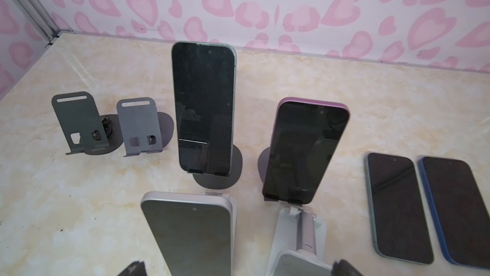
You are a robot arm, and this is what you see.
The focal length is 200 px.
Which way the purple phone at (304, 149) moves to reach the tall green-edged phone at (203, 109), left or right in the image: left.
Relative to the silver phone at (192, 239), the gripper is on the right.
For the purple phone at (304, 149) versus the silver phone at (192, 239) in the camera frame, the vertical direction is up.
Along the image's vertical axis, the tall green-edged phone at (203, 109) is displaced from the silver phone at (192, 239) in this direction: up.
